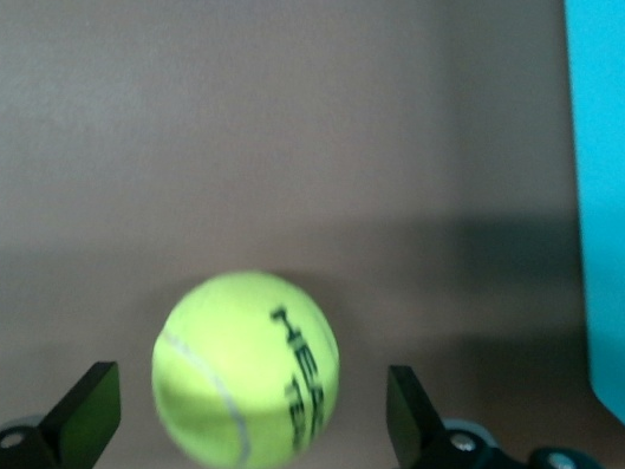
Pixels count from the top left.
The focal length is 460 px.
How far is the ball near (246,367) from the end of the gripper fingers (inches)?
Approximately 1.3 inches.
